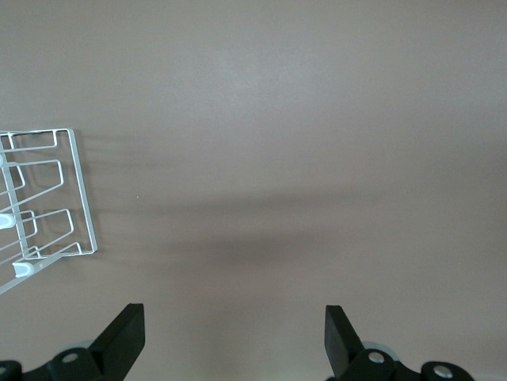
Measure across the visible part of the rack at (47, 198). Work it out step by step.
True size ≈ 24.1 cm
Opposite edges: (49, 129), (49, 264)
Size in pixels = 264 - 129 = 135 px
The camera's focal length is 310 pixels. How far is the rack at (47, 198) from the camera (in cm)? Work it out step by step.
Distance from the camera = focal length * true size / size in pixels = 310 * 24.1 / 135 = 55.3 cm
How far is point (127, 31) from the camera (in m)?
0.50
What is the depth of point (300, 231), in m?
0.56
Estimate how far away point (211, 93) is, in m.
0.52
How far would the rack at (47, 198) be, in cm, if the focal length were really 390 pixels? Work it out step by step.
Distance from the camera = focal length * true size / size in pixels = 390 * 24.1 / 135 = 69.6 cm
